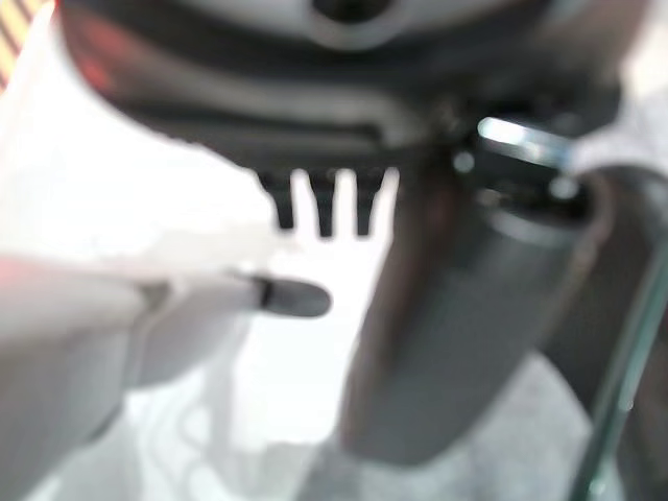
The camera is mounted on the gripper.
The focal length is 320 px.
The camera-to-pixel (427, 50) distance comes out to 5 cm.
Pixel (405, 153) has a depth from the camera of 7 cm.
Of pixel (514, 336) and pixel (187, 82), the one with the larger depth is pixel (514, 336).
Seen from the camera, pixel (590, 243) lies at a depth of 6 cm.
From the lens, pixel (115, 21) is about 5 cm away.
